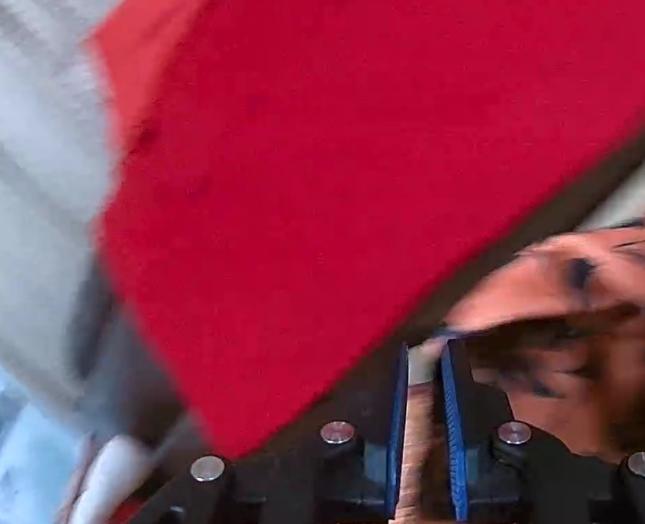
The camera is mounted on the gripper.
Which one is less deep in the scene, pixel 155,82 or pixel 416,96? pixel 416,96
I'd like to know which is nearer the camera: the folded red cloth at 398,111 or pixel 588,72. pixel 588,72
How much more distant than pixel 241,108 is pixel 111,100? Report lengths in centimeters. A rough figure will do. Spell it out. nineteen centimetres
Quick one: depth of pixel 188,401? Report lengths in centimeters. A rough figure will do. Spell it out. sixty-six centimetres
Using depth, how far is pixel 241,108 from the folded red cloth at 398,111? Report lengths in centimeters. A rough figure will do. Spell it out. twenty-five centimetres
